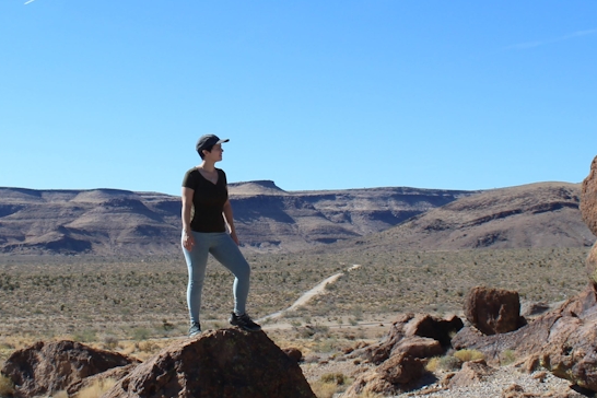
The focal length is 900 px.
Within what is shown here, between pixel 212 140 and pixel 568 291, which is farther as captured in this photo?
pixel 568 291

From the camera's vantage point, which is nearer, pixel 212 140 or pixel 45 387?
pixel 212 140

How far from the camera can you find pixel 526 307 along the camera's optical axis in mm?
29237

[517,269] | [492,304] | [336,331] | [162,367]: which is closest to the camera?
[162,367]

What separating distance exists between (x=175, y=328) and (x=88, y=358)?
56.2ft

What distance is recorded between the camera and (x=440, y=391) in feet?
51.5

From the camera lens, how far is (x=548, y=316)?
17.0 m

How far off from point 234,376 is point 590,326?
6310mm

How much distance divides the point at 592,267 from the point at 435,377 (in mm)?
3827

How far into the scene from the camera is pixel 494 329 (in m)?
19.9

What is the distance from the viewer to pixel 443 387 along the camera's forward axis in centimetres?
1594

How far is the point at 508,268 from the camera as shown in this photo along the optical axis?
209ft

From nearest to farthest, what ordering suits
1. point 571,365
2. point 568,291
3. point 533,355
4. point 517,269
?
point 571,365, point 533,355, point 568,291, point 517,269

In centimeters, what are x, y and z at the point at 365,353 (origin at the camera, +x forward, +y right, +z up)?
(2172, 150, -356)

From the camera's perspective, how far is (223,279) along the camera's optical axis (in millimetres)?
62143

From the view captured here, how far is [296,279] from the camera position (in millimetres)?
64810

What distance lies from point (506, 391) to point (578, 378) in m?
1.38

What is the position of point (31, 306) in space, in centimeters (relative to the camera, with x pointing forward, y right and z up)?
(4536, -1365, -551)

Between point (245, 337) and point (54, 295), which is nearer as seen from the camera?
point (245, 337)

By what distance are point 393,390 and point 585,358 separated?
517cm

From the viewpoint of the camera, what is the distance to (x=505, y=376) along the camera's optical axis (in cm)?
1530

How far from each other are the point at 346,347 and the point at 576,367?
1520 centimetres

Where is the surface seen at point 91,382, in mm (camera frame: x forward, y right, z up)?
(17400, -4012, -3520)
